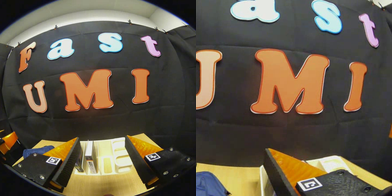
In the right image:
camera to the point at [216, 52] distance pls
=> 51.7cm.
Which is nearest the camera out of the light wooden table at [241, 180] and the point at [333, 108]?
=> The light wooden table at [241, 180].
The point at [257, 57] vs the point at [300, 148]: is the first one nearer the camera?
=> Yes.
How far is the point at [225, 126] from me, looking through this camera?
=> 60.7cm.
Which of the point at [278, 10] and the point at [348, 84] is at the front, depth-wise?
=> The point at [278, 10].
